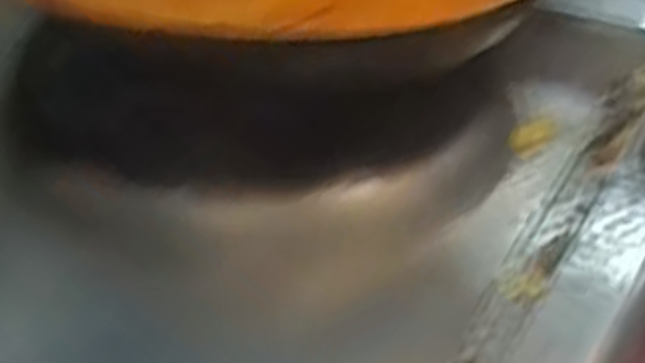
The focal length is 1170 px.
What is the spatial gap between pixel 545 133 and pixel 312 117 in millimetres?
285

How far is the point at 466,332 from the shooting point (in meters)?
1.014

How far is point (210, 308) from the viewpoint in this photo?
1019 millimetres

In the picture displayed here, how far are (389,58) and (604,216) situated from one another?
0.236 m

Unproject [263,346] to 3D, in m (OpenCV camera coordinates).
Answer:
(-0.050, 0.141, 1.017)

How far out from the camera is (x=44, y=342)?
3.293 feet

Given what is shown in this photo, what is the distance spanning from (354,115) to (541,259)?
0.213 meters

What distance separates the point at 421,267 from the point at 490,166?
0.527 ft

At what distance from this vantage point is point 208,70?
1030 mm

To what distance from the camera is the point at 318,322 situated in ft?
3.347

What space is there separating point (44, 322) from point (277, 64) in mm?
293

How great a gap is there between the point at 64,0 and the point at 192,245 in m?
0.232

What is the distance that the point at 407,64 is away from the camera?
3.340 ft

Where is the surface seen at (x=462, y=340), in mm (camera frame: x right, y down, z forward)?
(121, 137, 1013)

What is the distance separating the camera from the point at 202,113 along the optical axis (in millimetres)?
1058

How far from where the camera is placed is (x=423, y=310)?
101.7 cm

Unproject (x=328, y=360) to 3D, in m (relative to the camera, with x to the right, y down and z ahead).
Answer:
(0.006, 0.153, 1.017)

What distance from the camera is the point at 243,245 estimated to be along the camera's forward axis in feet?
3.348
